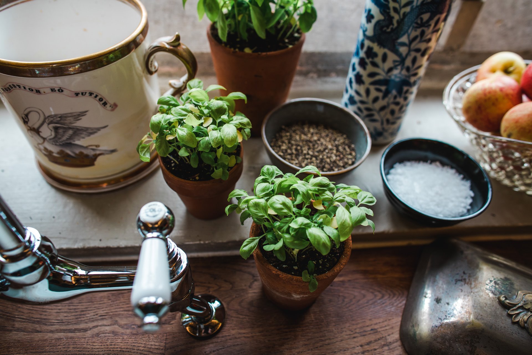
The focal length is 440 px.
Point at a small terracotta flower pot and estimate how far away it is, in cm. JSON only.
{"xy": [256, 76], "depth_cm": 51.4}
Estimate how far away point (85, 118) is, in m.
0.431
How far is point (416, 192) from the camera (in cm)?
52.3
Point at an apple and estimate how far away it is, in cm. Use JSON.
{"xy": [490, 101], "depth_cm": 51.9}
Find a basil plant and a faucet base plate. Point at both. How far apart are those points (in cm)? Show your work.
Basil plant: pixel (300, 214), depth ≈ 37.3 cm
Faucet base plate: pixel (205, 323), depth ≈ 44.3 cm
Difference in the image plane ≈ 14.5 cm
Depth difference = 44.3 − 37.3 = 7.0 cm
Total distance = √(difference in the image plane² + depth difference²) = √(14.5² + 7.0²) = 16.1 cm
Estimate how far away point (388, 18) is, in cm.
47.9
